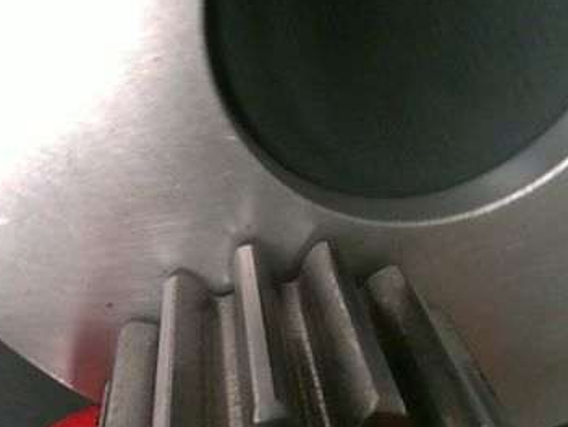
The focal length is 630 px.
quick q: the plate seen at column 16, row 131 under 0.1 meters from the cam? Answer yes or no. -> yes
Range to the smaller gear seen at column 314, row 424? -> approximately 0.061 meters
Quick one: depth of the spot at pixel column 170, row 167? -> approximately 0.075 meters
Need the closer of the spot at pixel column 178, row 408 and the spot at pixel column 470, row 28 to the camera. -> the spot at pixel column 178, row 408
